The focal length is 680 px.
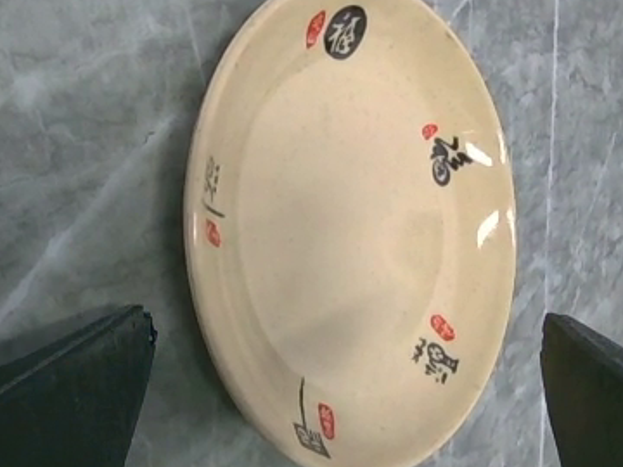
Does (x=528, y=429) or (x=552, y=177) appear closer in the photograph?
(x=528, y=429)

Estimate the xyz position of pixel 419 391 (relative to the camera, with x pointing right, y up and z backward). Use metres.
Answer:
(0.037, -0.054, -0.226)

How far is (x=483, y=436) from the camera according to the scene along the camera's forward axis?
27.6 centimetres

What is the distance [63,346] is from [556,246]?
26.7 centimetres

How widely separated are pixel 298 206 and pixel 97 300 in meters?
0.062

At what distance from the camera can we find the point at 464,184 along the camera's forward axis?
0.248 metres

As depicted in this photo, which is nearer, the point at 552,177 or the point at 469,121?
the point at 469,121

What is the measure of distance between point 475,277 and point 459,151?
0.155 feet

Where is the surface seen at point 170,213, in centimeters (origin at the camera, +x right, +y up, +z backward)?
(-3.5, 0.5, -17.3)

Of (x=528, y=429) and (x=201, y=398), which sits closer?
(x=201, y=398)

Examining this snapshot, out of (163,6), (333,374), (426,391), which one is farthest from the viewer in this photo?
(426,391)

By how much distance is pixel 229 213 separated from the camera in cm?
17.3

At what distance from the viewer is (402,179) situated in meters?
0.226

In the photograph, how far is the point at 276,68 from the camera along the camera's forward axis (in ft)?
0.605

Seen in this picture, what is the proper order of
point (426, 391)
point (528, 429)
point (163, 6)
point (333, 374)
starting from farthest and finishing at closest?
point (528, 429)
point (426, 391)
point (333, 374)
point (163, 6)

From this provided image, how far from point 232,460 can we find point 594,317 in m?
0.251

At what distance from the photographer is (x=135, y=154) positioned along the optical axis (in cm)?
16.7

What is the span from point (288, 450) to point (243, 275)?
0.153 feet

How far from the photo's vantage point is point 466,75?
9.39 inches

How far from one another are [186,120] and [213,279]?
0.044 meters

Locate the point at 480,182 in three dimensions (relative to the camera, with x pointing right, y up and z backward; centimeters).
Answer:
(6.4, 1.9, -25.2)

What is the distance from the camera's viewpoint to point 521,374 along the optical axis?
29.9 centimetres

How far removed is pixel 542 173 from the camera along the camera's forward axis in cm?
32.1
